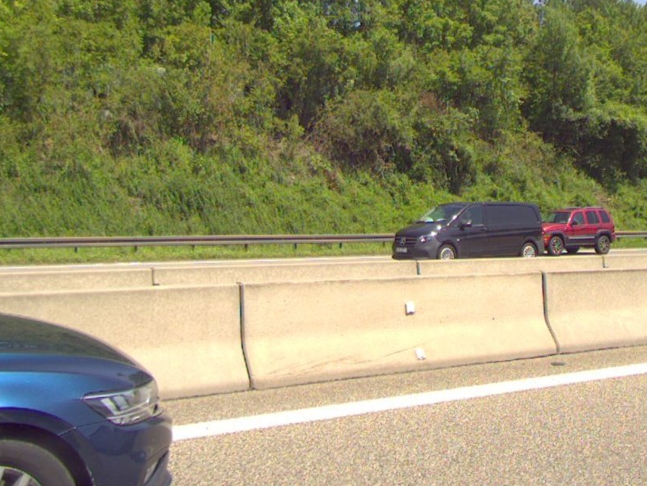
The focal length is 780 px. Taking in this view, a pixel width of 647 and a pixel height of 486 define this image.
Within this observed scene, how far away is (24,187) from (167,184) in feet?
20.2

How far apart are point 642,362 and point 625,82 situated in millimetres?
47466

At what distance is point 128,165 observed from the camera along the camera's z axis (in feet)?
112

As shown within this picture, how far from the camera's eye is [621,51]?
53.9 metres

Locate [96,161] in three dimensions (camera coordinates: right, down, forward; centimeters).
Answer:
(-990, -342, 3399)

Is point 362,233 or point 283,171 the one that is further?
point 283,171

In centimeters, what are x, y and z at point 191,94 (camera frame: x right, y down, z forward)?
(-615, -664, 3611)

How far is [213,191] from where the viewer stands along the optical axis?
34.4 metres

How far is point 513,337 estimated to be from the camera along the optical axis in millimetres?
7836

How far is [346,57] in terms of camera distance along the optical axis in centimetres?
4244

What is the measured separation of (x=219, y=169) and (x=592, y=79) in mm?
25505

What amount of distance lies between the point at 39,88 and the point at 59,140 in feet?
7.70

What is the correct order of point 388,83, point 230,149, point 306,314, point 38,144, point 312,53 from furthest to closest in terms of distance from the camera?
point 388,83 > point 312,53 > point 230,149 > point 38,144 > point 306,314

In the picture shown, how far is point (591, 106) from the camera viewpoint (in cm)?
4531

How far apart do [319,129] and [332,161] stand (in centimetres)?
172

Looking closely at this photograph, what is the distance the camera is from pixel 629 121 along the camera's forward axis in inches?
1893

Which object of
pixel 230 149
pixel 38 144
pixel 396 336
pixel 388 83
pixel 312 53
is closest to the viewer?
pixel 396 336

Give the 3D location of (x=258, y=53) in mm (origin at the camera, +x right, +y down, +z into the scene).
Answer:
(-3472, -9735, 41393)

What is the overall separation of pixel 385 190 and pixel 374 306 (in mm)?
33088

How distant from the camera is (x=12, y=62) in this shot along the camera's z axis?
102 feet

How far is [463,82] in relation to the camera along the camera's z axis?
151 ft

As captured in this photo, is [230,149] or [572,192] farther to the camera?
[572,192]

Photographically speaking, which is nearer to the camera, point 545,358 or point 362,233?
point 545,358
